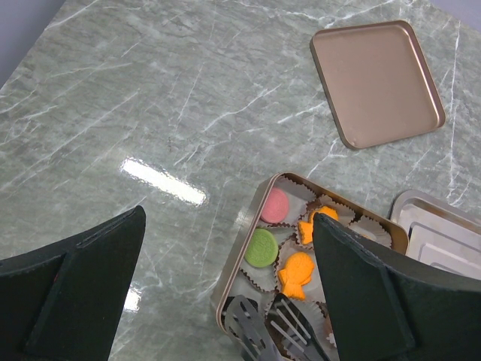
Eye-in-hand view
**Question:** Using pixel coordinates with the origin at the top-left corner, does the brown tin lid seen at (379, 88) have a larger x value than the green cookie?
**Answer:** yes

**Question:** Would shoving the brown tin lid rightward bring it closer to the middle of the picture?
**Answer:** no

